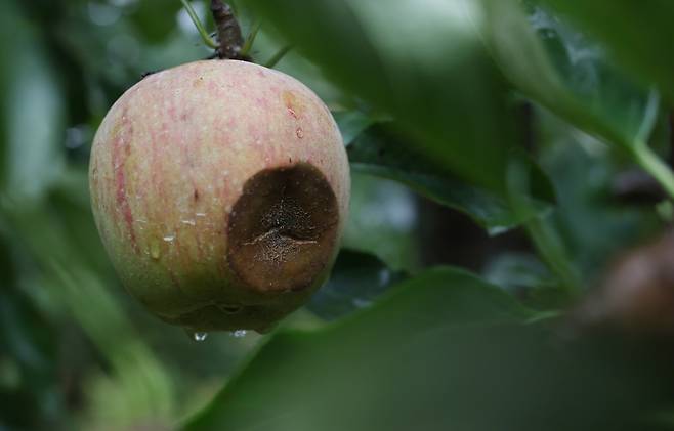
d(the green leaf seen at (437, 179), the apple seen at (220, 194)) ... 12.5 centimeters
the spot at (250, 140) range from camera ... 37.6 centimeters
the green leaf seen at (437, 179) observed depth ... 48.3 centimeters
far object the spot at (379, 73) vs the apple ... the apple
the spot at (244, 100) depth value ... 38.2 centimeters
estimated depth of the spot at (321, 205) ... 39.3 centimeters
